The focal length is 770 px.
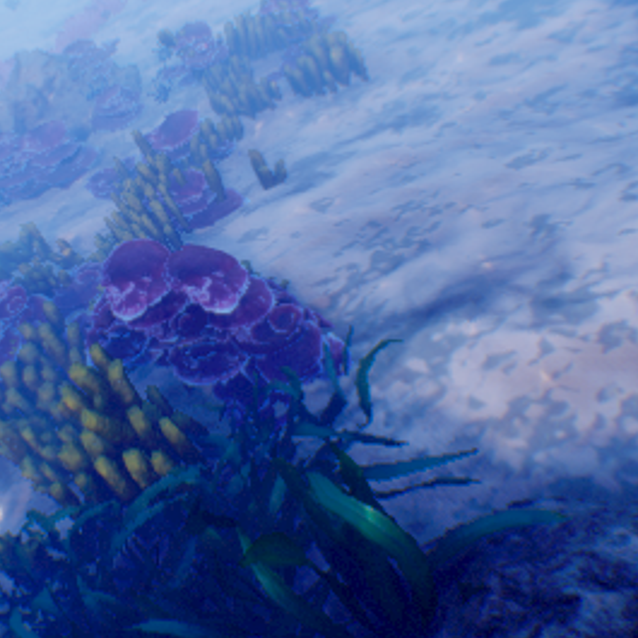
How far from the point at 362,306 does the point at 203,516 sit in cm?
307

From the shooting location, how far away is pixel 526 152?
8212mm

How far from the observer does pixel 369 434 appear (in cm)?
557

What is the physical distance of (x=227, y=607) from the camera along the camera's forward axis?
16.0 feet

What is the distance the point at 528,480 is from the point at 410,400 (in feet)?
3.42

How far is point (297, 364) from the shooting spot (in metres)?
6.46

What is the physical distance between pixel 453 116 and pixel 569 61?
1.97m

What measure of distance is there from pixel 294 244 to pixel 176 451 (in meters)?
3.33

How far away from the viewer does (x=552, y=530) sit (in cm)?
434

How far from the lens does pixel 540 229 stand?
22.0ft

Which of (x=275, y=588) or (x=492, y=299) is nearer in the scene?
(x=275, y=588)

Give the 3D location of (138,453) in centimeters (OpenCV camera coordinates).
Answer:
(-132, 95, 548)

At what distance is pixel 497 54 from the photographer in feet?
40.2

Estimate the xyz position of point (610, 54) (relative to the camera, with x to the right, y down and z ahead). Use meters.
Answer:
(3.82, -3.67, 11.23)

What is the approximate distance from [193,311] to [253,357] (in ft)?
2.17

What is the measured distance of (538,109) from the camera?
10.2m

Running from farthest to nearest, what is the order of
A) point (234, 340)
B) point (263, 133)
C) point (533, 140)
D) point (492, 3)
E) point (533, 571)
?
point (492, 3) > point (263, 133) > point (533, 140) > point (234, 340) > point (533, 571)

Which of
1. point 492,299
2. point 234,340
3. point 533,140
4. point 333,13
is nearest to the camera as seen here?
point 492,299

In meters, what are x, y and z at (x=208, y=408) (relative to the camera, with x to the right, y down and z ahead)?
(-0.92, 0.69, 6.22)

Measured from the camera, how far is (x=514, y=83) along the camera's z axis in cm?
1137

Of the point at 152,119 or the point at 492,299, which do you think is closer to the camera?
the point at 492,299

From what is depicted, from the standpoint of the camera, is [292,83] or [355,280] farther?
[292,83]

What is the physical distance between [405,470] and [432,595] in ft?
5.26
